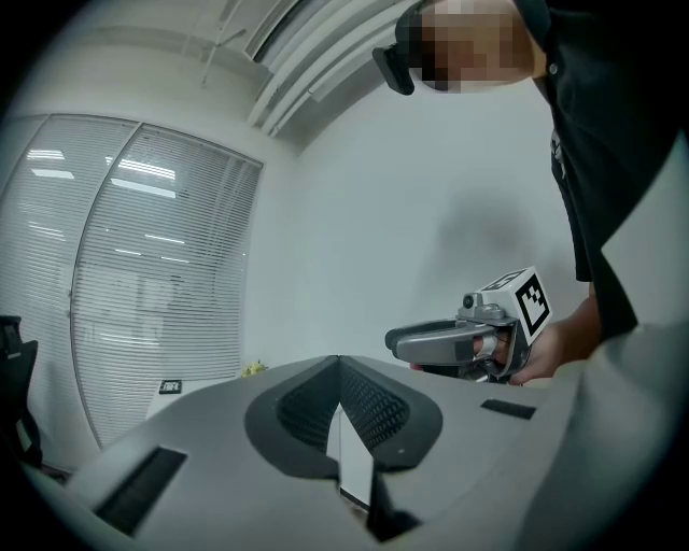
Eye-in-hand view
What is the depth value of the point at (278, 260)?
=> ~120.0cm
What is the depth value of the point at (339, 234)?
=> ~83.9cm
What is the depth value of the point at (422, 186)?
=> ~55.7cm
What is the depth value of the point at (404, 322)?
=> ~55.1cm
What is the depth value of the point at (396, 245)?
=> ~61.1cm
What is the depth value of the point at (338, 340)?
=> ~74.9cm
